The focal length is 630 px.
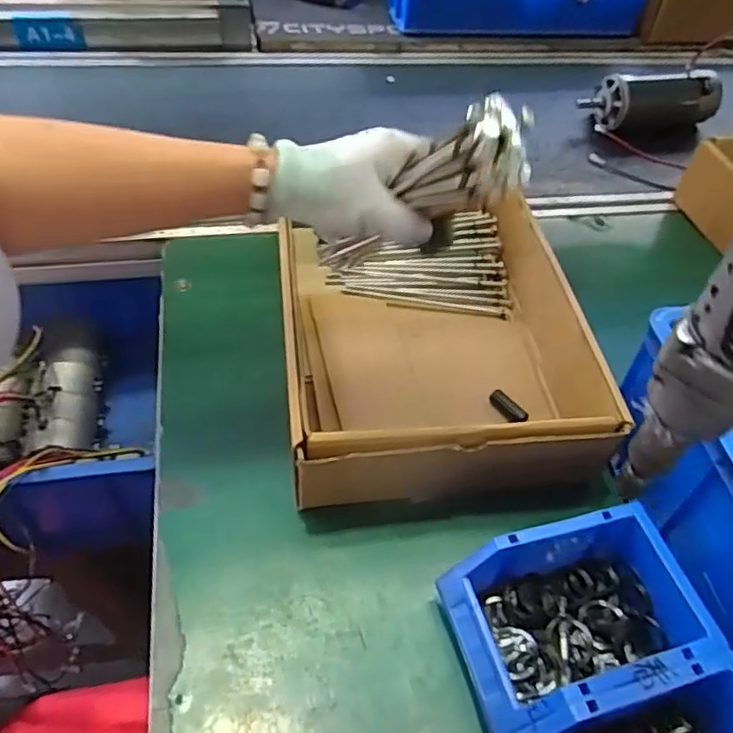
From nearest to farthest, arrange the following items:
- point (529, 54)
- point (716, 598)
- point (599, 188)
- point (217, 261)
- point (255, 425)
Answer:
point (716, 598) → point (255, 425) → point (217, 261) → point (599, 188) → point (529, 54)

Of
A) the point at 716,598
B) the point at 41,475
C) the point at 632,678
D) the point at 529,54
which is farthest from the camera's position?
the point at 529,54

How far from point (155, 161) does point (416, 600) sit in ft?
1.180

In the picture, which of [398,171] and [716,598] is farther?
[716,598]

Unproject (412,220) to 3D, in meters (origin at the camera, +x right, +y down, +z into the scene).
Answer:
(0.030, -0.094, 0.404)

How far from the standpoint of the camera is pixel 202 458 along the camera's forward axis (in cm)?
53.7

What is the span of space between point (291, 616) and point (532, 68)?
1021mm

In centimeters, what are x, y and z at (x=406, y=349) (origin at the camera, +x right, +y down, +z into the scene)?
(3.9, -1.7, 62.6)

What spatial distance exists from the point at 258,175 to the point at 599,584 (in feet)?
1.263

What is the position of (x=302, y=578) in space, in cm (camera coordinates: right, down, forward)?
(-4.9, 16.0, 48.9)

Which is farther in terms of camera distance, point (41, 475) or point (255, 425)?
point (41, 475)

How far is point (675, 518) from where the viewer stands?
0.492 m

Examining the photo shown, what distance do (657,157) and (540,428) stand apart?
0.683 meters

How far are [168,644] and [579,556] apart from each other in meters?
0.309

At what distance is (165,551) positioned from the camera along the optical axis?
49.8cm

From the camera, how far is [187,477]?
0.527 m

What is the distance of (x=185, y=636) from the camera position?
18.20 inches

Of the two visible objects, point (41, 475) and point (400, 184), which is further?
point (41, 475)

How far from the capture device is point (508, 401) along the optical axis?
23.14 inches

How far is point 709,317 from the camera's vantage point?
0.713 feet

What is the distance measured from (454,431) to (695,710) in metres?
0.241

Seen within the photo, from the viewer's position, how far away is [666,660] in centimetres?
39.9

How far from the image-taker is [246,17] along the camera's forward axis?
1025 millimetres
